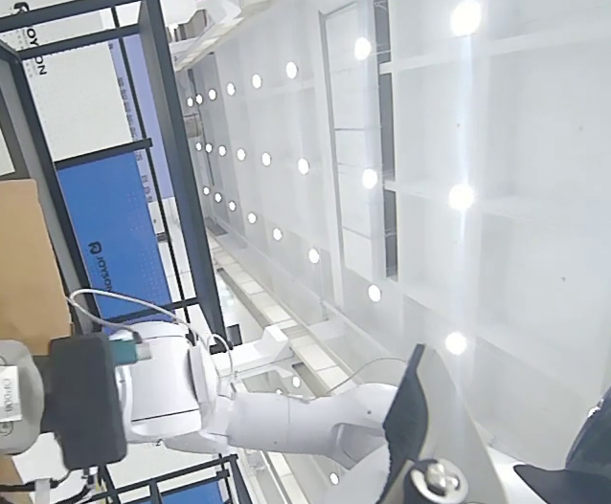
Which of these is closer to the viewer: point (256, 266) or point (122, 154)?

point (122, 154)

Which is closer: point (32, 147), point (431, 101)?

point (32, 147)

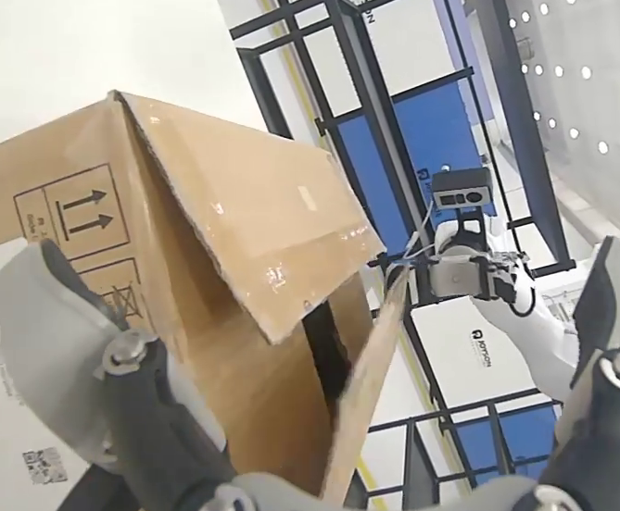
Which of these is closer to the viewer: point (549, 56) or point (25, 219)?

point (25, 219)

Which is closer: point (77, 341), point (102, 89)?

point (77, 341)

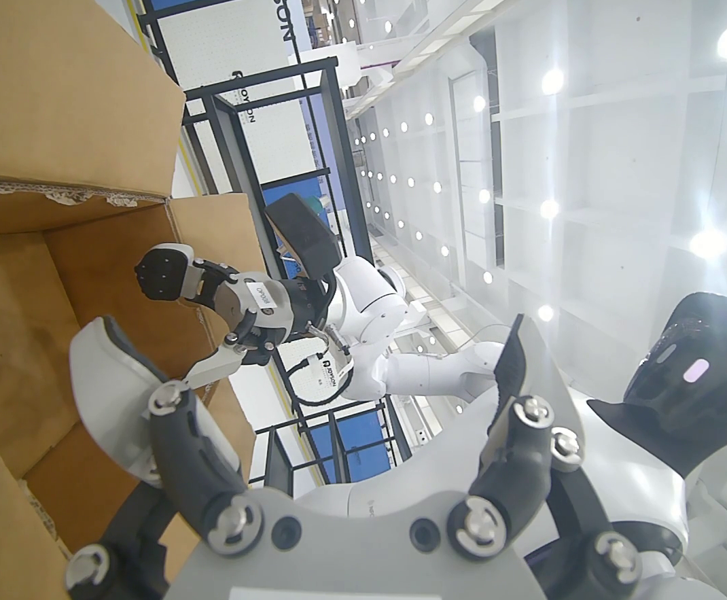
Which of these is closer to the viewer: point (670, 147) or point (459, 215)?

point (670, 147)

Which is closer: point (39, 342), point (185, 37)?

point (39, 342)

